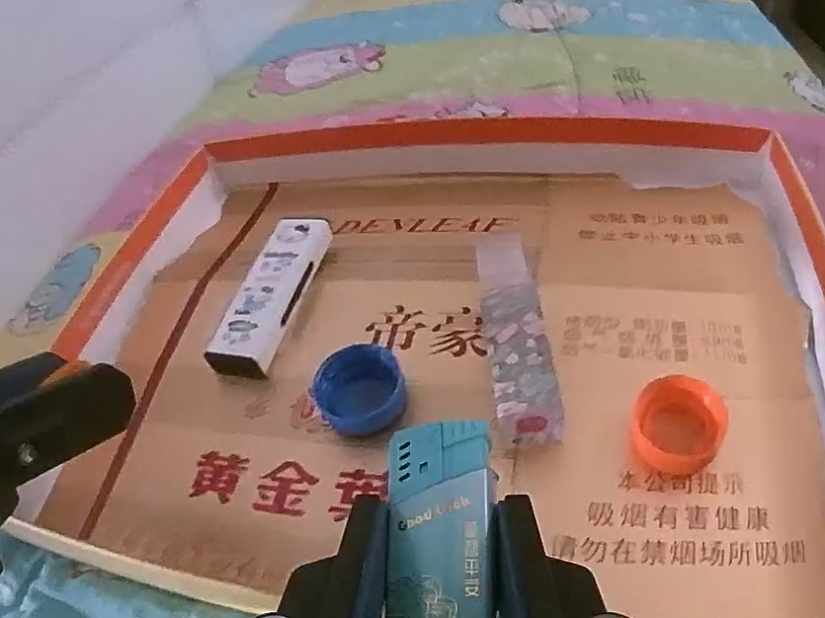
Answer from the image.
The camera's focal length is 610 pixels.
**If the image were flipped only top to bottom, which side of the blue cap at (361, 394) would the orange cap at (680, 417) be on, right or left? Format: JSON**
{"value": "right"}

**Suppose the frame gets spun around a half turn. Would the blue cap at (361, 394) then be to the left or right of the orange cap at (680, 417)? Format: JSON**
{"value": "right"}

